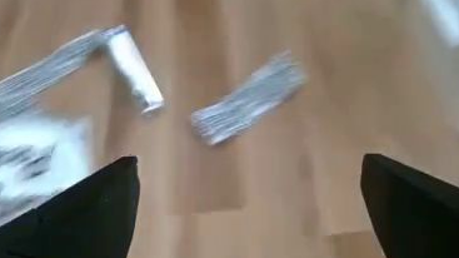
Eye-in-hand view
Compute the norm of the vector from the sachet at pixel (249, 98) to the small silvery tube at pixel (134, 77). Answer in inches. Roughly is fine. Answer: 3 inches
